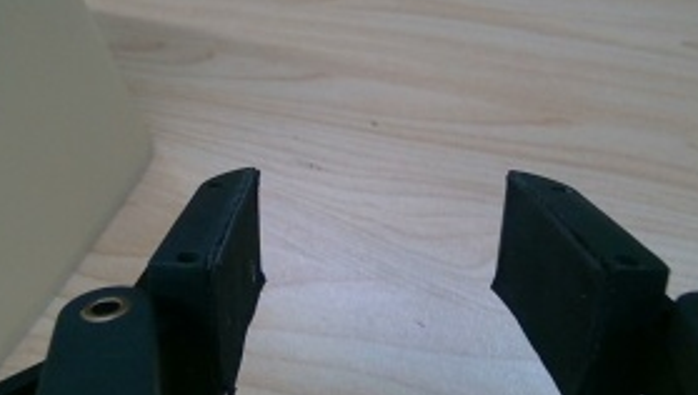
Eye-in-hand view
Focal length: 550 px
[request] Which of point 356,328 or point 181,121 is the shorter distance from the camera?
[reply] Looking at point 356,328 and point 181,121, what sits nearer the lens is point 356,328.
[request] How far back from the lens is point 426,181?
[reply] The distance from the camera to point 426,181 is 22.0 cm.
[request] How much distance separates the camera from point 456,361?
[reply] Looking through the camera, point 456,361 is about 17.8 cm away.
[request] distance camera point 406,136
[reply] Point 406,136 appears at a camera distance of 23.6 cm.
